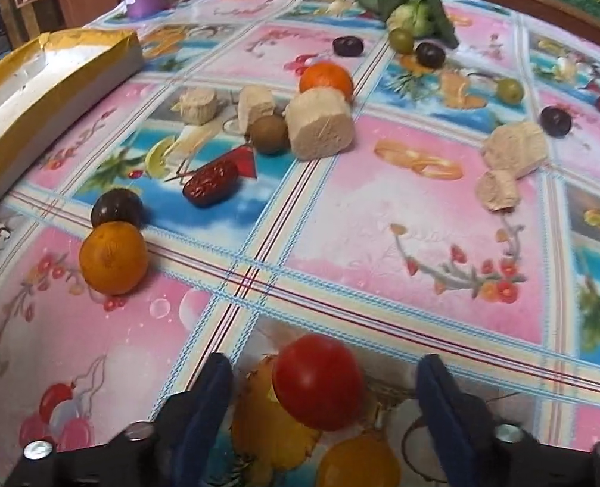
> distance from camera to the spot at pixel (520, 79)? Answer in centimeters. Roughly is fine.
29 cm
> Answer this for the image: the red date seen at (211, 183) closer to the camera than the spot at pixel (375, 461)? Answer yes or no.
no
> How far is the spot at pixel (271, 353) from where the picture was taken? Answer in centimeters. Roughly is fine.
14 cm
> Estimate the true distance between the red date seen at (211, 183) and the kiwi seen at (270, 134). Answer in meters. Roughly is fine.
0.04 m
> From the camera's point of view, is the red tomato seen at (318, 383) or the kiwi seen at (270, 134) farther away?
the kiwi
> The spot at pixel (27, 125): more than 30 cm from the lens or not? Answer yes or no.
no
